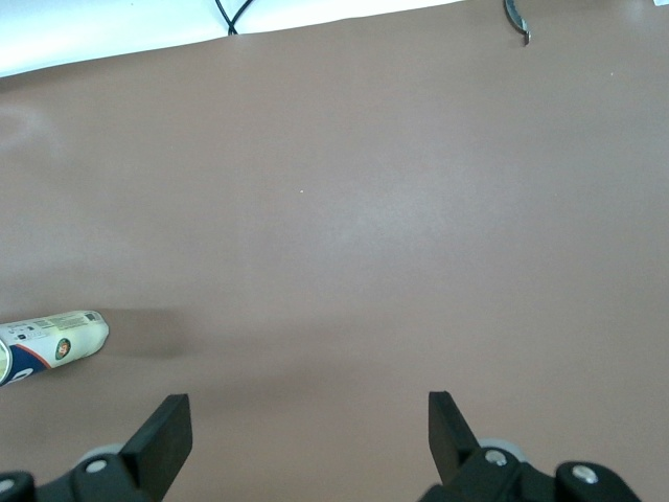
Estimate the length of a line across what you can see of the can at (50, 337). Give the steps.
True size ≈ 6.8 cm
Edge pixels: (47, 316), (56, 366)
Size in the image = sqrt((56 - 47)^2 + (366 - 316)^2) = 51 px
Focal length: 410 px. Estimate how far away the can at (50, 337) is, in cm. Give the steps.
Distance from the camera = focal length * true size / size in the image = 410 * 6.8 / 51 = 54.7 cm
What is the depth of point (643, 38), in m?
0.660
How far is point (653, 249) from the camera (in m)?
0.655
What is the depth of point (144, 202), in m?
0.660
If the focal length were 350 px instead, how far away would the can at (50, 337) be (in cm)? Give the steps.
Distance from the camera = focal length * true size / size in the image = 350 * 6.8 / 51 = 46.7 cm
